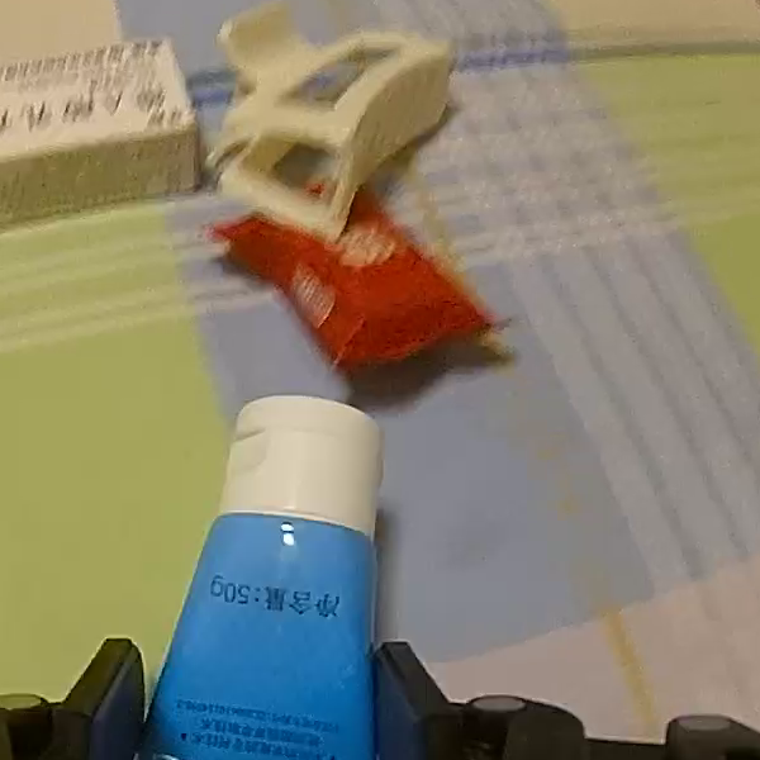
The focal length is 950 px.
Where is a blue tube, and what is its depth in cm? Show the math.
Pixel: (270, 642)
Opposite edges: (168, 649), (373, 677)
Size in pixels = √((373 − 168)² + (677 − 649)²) = 207 px
Physical size ≈ 3.2 cm
Distance = focal length × physical size ÷ size in pixels = 950 × 3.2 ÷ 207 = 14.7 cm
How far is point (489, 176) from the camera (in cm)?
26.0
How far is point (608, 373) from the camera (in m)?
0.231
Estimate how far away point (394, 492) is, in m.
0.214
